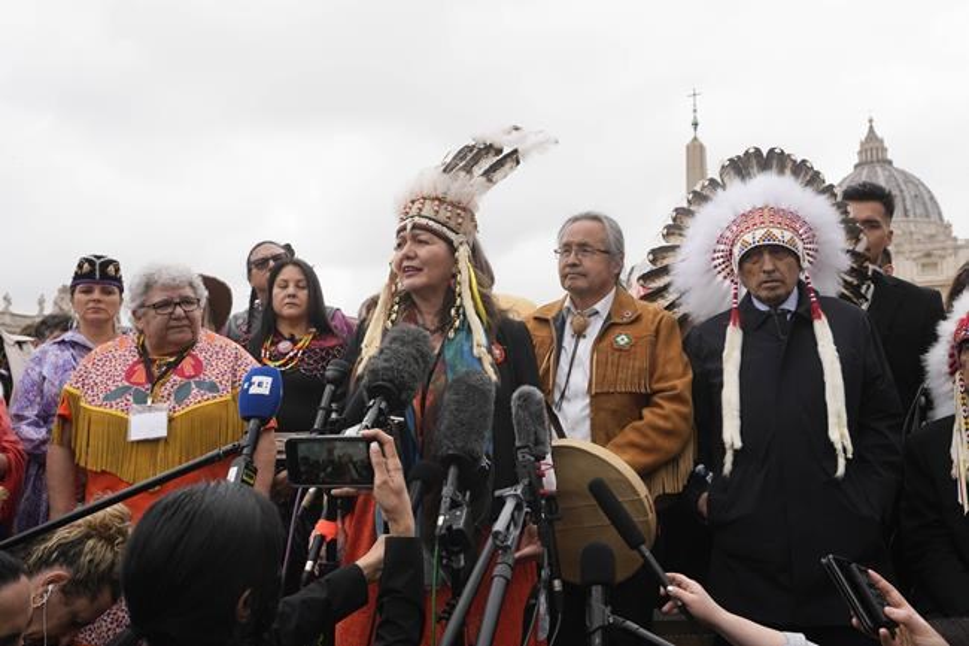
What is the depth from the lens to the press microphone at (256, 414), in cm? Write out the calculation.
Opposite edges: (269, 366), (237, 483)
Real size across the line of sight ≈ 21.5 cm
Apparent size = √((269 − 237)² + (483 − 366)²) = 121 px
Focal length ≈ 940 px
Depth = focal length × real size ÷ apparent size = 940 × 21.5 ÷ 121 = 167.0 cm
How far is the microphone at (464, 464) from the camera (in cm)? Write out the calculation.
Opposite edges: (464, 372), (452, 543)
Real size across the line of sight ≈ 30.9 cm
Apparent size = √((464 − 452)² + (543 − 372)²) = 171 px
Depth = focal length × real size ÷ apparent size = 940 × 30.9 ÷ 171 = 169.9 cm
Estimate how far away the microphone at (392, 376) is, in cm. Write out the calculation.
Opposite edges: (420, 327), (363, 428)
Real size across the line of sight ≈ 21.5 cm
Apparent size = √((420 − 363)² + (428 − 327)²) = 116 px
Depth = focal length × real size ÷ apparent size = 940 × 21.5 ÷ 116 = 174.2 cm
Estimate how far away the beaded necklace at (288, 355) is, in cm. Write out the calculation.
Opposite edges: (260, 350), (312, 340)
Real size across the line of sight ≈ 15.9 cm
Apparent size = √((312 − 260)² + (350 − 340)²) = 53 px
Depth = focal length × real size ÷ apparent size = 940 × 15.9 ÷ 53 = 282.0 cm
